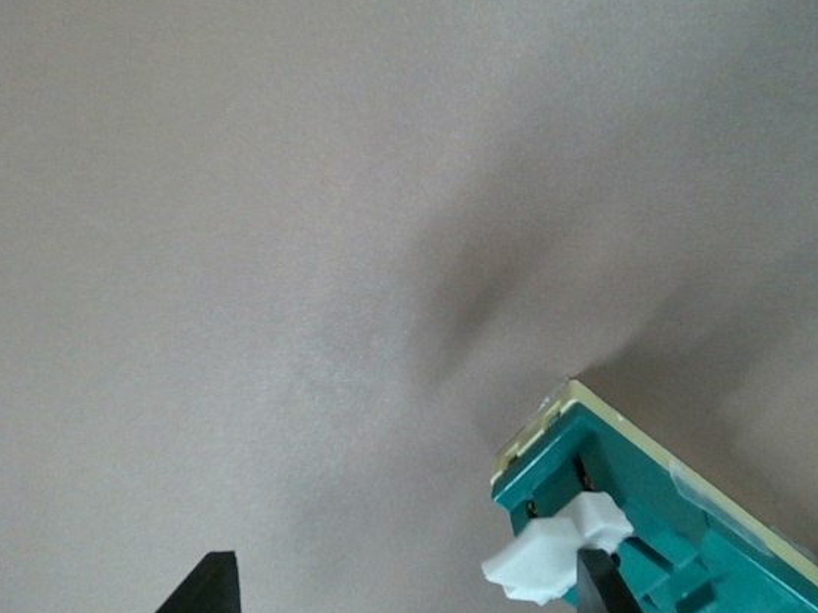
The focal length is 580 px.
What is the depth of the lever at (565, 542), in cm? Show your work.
Real size ≈ 4.0 cm
Endpoints: (505, 594), (613, 501)
Size in pixels = √((613 − 505)² + (594 − 501)²) = 143 px
Depth = focal length × real size ÷ size in pixels = 580 × 4.0 ÷ 143 = 16.2 cm
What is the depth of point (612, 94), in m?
0.160
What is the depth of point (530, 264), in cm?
18.2
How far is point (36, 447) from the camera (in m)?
0.254
